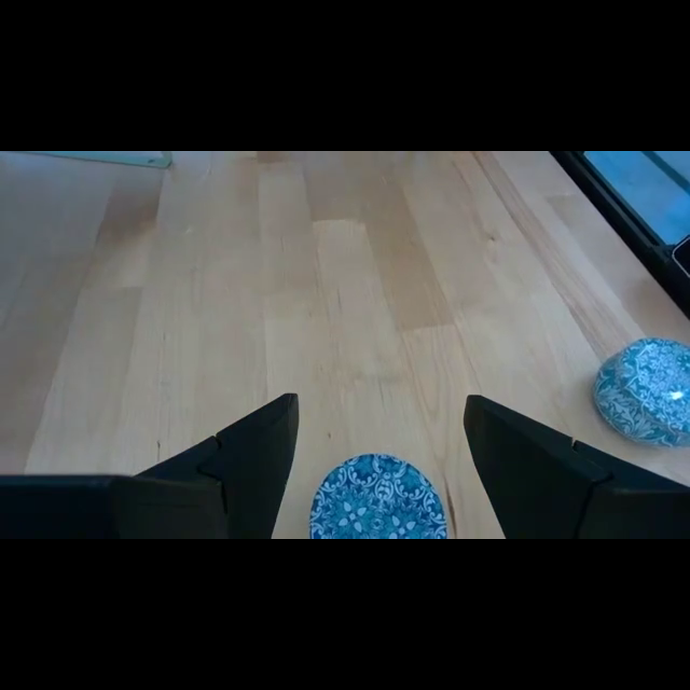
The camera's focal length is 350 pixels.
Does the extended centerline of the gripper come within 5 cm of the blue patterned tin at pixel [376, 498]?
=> No.
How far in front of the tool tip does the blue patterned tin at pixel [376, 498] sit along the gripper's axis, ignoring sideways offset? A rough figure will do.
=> 3 cm.
